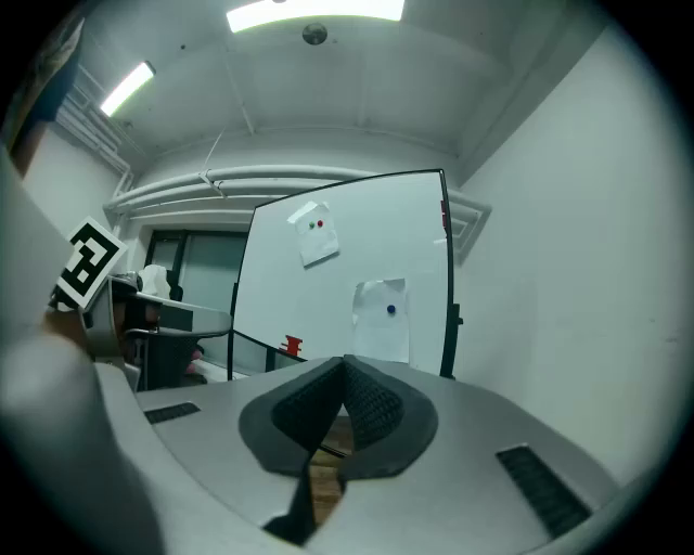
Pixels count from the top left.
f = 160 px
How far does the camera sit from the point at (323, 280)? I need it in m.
~0.72m
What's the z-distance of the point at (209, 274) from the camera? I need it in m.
~1.68m
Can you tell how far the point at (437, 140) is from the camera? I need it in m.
~1.74m
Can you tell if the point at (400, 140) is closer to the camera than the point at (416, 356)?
No
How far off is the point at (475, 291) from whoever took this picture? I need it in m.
~1.32m
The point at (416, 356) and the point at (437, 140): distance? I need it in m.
~2.69m
